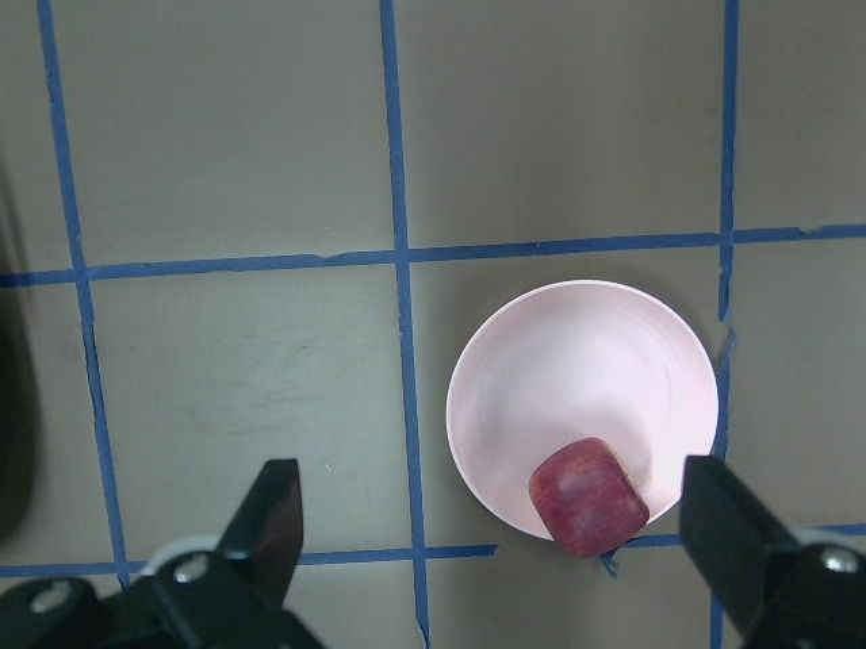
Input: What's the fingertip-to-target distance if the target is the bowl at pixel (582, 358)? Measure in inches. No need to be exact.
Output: 13
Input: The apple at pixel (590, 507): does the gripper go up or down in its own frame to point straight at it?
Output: down
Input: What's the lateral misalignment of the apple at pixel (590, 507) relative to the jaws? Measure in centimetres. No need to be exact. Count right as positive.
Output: 8
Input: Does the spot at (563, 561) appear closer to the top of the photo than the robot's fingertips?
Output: no
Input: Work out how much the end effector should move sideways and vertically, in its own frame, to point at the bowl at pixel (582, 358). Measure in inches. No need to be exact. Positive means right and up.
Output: 3, -2
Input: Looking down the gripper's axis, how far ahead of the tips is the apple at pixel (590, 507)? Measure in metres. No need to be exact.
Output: 0.24
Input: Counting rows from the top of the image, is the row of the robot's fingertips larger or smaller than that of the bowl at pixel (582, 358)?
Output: larger
